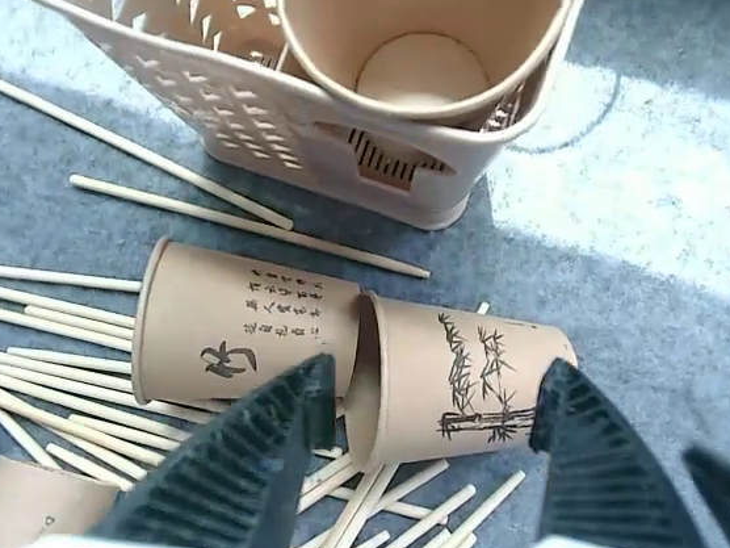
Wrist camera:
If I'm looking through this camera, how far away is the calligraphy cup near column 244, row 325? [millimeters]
237 mm.

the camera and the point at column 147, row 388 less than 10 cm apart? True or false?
False.

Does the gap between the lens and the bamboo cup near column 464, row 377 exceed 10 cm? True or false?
True.

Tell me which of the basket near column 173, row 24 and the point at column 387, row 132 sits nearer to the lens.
The point at column 387, row 132.

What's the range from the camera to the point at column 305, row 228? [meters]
0.305 m.

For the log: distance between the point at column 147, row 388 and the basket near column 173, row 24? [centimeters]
14.7 cm.

